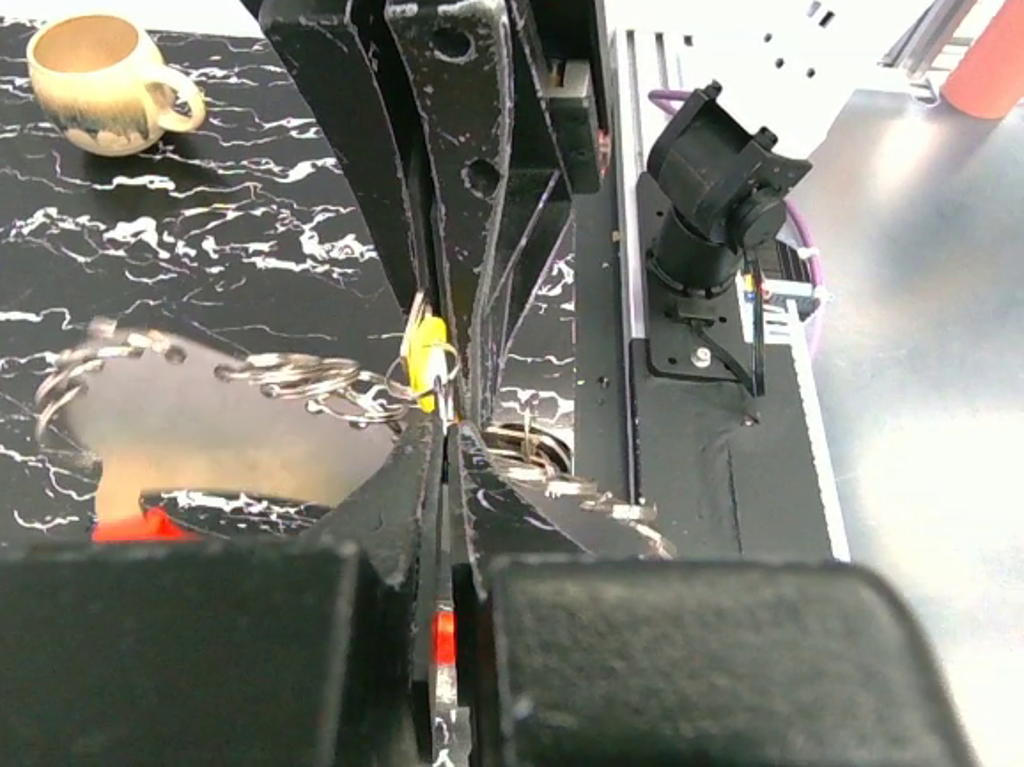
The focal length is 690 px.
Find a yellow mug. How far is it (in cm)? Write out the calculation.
Position in the image: (105, 85)
Opposite edges: (62, 133), (153, 44)
Apparent size = sqrt((153 - 62)^2 + (133 - 44)^2) = 127 px
True size: about 10.1 cm
Distance from the camera = focal length * true size / apparent size = 690 * 10.1 / 127 = 54.9 cm
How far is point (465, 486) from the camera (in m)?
0.10
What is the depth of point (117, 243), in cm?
53.9
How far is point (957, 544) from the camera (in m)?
0.43
